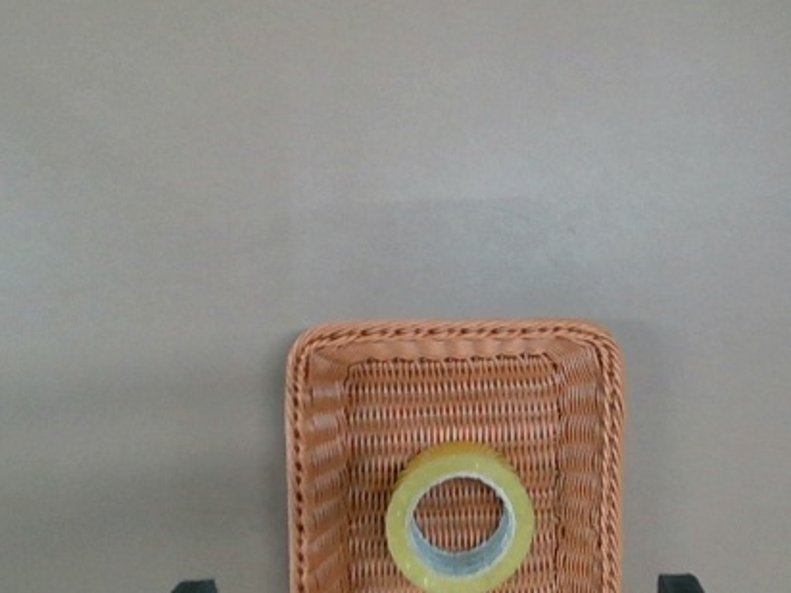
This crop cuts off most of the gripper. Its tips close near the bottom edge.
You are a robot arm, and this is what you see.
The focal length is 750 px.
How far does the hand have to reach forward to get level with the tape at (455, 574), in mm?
386
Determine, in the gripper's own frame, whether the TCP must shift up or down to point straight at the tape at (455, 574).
down
